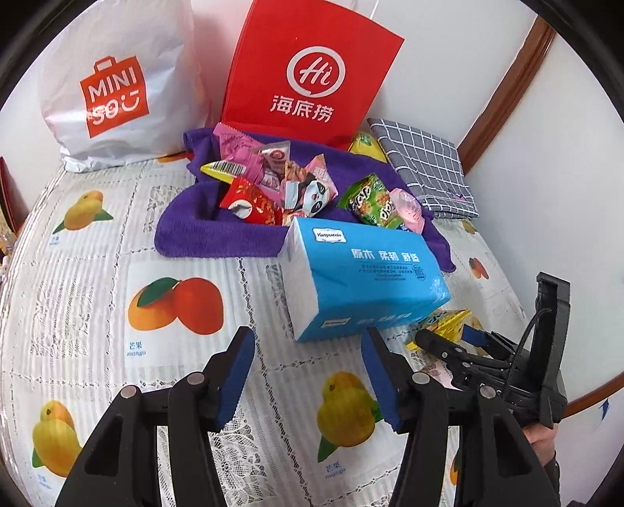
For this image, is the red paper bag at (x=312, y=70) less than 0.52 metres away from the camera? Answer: Yes
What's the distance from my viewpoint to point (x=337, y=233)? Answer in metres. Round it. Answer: Its depth is about 0.19 metres.
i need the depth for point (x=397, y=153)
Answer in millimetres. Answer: Close to 404 millimetres.
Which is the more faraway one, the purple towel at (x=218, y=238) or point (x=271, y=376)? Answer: The purple towel at (x=218, y=238) lies farther out.
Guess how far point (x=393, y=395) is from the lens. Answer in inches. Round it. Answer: 3 inches.
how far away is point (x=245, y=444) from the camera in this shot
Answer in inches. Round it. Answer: Close to 5 inches.
